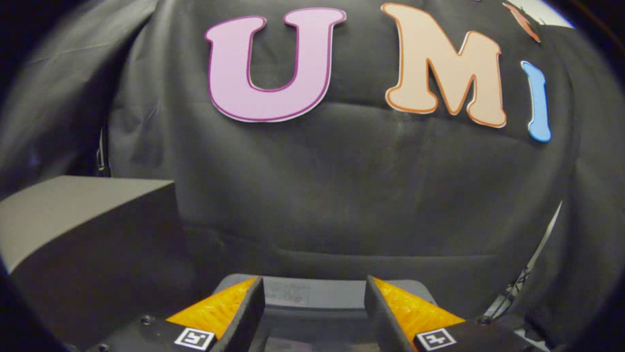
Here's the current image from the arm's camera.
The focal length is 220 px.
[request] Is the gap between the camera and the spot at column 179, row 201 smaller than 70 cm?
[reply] yes
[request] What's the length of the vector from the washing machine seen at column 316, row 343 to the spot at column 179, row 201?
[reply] The straight-line distance between the washing machine seen at column 316, row 343 and the spot at column 179, row 201 is 48.2 cm.
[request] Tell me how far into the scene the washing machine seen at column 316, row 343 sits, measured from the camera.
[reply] The depth of the washing machine seen at column 316, row 343 is 21.7 cm.
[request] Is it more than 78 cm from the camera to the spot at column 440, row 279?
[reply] no
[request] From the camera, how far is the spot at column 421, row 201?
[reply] The spot at column 421, row 201 has a depth from the camera of 43.7 cm.
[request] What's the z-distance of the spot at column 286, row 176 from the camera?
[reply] From the look of it, the spot at column 286, row 176 is 45.6 cm from the camera.
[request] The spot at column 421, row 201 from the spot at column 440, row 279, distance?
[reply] The actual distance between the spot at column 421, row 201 and the spot at column 440, row 279 is close to 29.5 cm.
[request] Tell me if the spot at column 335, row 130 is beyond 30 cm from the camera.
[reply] yes
